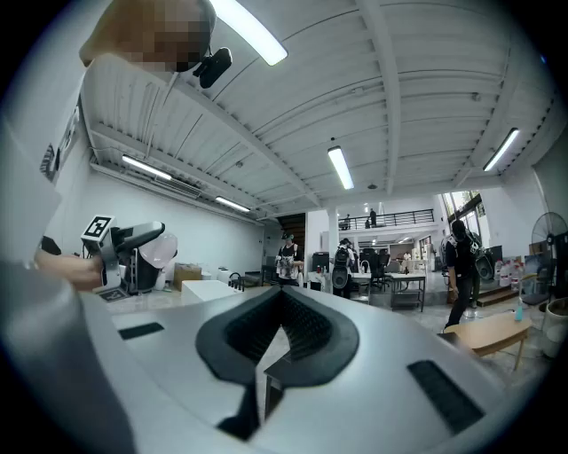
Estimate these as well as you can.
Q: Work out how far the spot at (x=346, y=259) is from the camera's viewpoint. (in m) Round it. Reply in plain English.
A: I'd say 2.5 m.
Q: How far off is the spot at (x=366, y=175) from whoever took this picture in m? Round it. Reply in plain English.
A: 2.4 m.
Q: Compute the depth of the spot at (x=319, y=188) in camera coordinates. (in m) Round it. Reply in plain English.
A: It's roughly 3.2 m from the lens.
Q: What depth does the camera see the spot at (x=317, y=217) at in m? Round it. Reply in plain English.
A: It's roughly 4.6 m from the lens.
